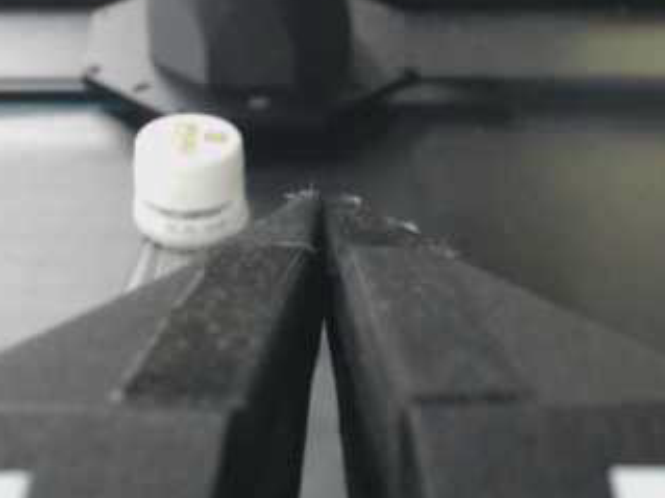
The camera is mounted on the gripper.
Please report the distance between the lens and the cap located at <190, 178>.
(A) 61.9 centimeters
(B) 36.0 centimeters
B
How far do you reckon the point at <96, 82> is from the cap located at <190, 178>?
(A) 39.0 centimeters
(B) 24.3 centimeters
A
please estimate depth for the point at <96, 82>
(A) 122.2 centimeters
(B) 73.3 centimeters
B
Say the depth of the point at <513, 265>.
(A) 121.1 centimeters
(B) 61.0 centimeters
B
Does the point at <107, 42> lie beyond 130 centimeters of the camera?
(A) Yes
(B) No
B
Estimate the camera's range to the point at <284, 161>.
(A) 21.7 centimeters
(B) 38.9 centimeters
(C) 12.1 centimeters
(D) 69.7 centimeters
D
